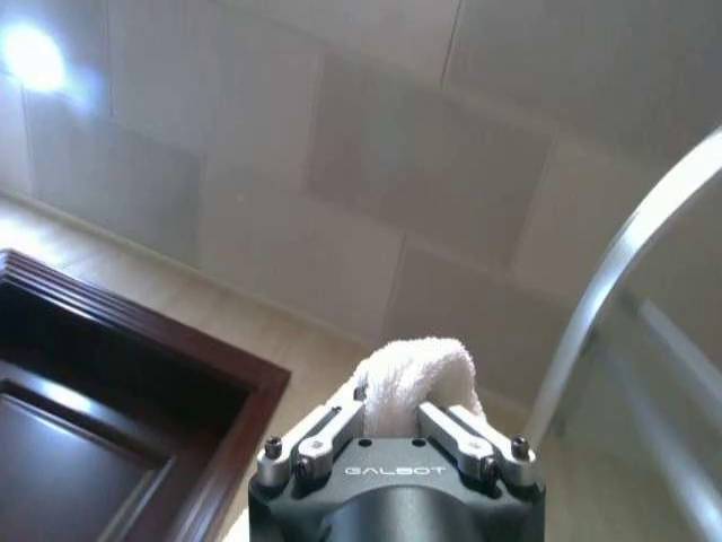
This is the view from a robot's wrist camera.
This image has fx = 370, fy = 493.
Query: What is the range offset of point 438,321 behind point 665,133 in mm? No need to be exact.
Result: 246
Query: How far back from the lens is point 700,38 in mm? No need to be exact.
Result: 762
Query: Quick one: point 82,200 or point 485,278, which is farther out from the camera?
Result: point 82,200
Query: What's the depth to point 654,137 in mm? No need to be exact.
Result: 825
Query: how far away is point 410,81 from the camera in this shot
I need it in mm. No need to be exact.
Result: 911
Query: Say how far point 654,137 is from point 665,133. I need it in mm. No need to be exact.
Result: 19
